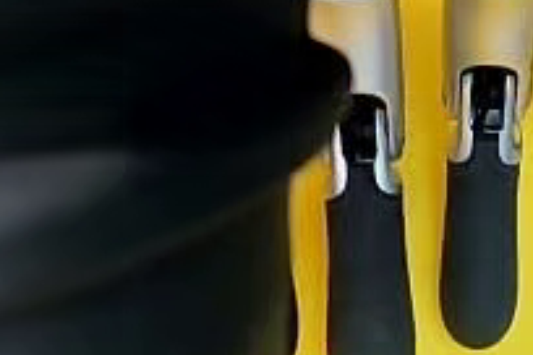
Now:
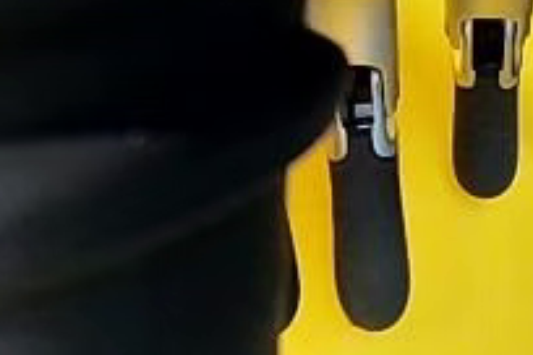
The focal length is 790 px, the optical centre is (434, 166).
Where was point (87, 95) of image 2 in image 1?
on the gripper
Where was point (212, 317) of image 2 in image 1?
on the gripper
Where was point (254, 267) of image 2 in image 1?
on the gripper
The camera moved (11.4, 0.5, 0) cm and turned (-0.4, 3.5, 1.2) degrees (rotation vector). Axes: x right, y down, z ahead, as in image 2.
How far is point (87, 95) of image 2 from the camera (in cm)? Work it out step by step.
In image 1: it moves with the camera, so can't triangulate
Depth by eye: about 4.9 cm
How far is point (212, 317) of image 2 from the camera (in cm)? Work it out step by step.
In image 1: it moves with the camera, so can't triangulate
Depth by eye: about 5.8 cm
